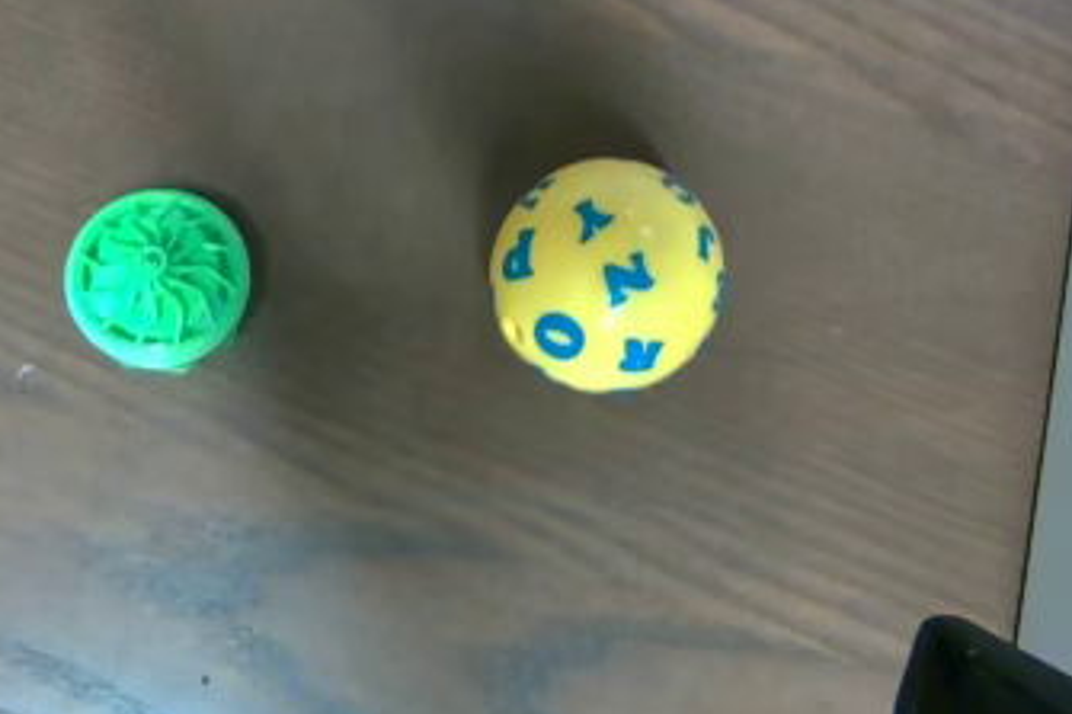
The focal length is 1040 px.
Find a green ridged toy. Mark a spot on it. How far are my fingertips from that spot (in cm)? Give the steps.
Where the fingertips would meet: at (378, 672), depth: about 9.5 cm
Green ridged toy: at (155, 280), depth: about 29.0 cm
Ahead = object depth - fingertip depth = 29.0 - 9.5 = 19.5 cm
Right of the fingertips: about -6.4 cm
Down from the fingertips: about -4.1 cm
Total distance = sqrt(ahead^2 + right^2 + down^2) = sqrt(19.5^2 + (-6.4)^2 + (-4.1)^2) = 20.9 cm
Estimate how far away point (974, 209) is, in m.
0.349
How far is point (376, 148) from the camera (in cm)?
33.5
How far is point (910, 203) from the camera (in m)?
0.348
